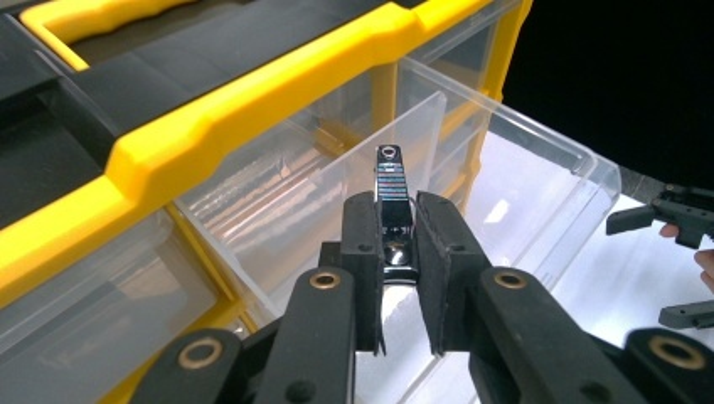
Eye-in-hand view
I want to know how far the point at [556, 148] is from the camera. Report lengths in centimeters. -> 14.3 cm
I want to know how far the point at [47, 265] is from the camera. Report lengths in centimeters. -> 9.6 cm
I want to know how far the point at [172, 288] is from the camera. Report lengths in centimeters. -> 15.0 cm
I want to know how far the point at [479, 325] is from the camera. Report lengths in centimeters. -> 7.3 cm
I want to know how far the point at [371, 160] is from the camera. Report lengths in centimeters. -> 15.2 cm
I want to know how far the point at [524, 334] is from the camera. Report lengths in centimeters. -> 5.6 cm
